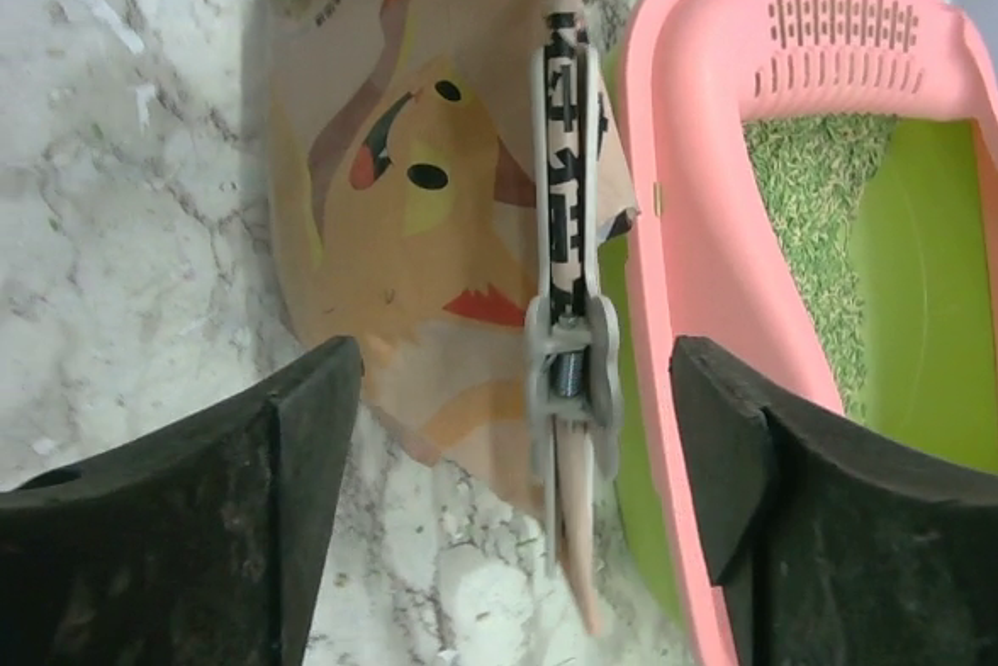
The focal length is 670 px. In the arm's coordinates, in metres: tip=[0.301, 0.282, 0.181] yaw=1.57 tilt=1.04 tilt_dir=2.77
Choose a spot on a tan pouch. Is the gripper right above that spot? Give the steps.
Tan pouch: pixel (399, 196)
Spot straight below the gripper: (515, 348)
Offset right in the image ≈ -0.008 m
Offset up in the image ≈ 0.041 m
Image right, in the arm's axes = (cos(yaw), sin(yaw)) = (cos(1.57), sin(1.57)) = (0.001, 1.000)
Image up, in the arm's axes = (-sin(yaw), cos(yaw)) = (-1.000, 0.001)
Move = offset right × image right + offset up × image up = -0.008 × (0.001, 1.000) + 0.041 × (-1.000, 0.001) = (-0.041, -0.008) m
New position = tip + move = (0.301, 0.282) + (-0.041, -0.008) = (0.260, 0.274) m
Length of the move = √((-0.041)² + (-0.008)²) = 0.042 m
Lined up (within 0.02 m)? 0.042 ≥ 0.02, so no
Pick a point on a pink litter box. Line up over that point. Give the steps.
Pink litter box: pixel (679, 196)
Spot straight below the gripper: (515, 348)
Offset right in the image ≈ 0.113 m
Offset up in the image ≈ 0.051 m
Image right, in the arm's axes = (cos(yaw), sin(yaw)) = (cos(1.57), sin(1.57)) = (0.001, 1.000)
Image up, in the arm's axes = (-sin(yaw), cos(yaw)) = (-1.000, 0.001)
Move = offset right × image right + offset up × image up = 0.113 × (0.001, 1.000) + 0.051 × (-1.000, 0.001) = (-0.051, 0.113) m
New position = tip + move = (0.301, 0.282) + (-0.051, 0.113) = (0.250, 0.395) m
Length of the move = √((-0.051)² + 0.113²) = 0.124 m
Lined up to begin with (within 0.02 m)? 0.124 ≥ 0.02, so no
